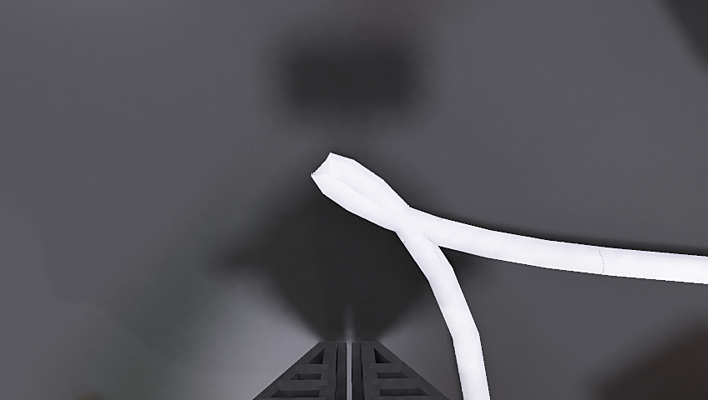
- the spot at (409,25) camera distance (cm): 9
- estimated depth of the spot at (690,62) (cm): 9
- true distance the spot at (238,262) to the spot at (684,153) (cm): 10
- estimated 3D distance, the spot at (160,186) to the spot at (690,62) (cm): 11
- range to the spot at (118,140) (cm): 9
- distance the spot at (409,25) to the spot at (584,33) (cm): 3
